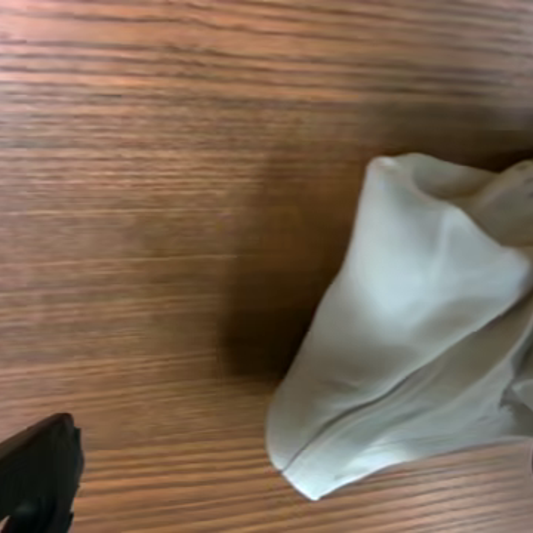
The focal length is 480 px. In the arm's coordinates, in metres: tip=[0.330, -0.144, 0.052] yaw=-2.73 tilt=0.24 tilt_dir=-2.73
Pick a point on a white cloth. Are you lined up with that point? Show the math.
White cloth: pixel (493, 301)
Spot straight below the gripper: (260, 287)
Offset right in the picture ≈ 0.061 m
Offset up in the picture ≈ 0.006 m (measured parallel to the ground, though from here the point appears below the landing spot)
Picture right, in the arm's axes = (cos(yaw), sin(yaw)) = (cos(-2.73), sin(-2.73)) = (-0.916, -0.400)
Picture up, in the arm's axes = (-sin(yaw), cos(yaw)) = (0.400, -0.916)
Move = offset right × picture right + offset up × picture up = 0.061 × (-0.916, -0.400) + 0.006 × (0.400, -0.916) = (-0.053, -0.030) m
New position = tip + move = (0.330, -0.144) + (-0.053, -0.030) = (0.277, -0.174) m
Distance to move = √((-0.053)² + (-0.030)²) = 0.061 m
Lined up (within 0.02 m)? 0.061 ≥ 0.02, so no
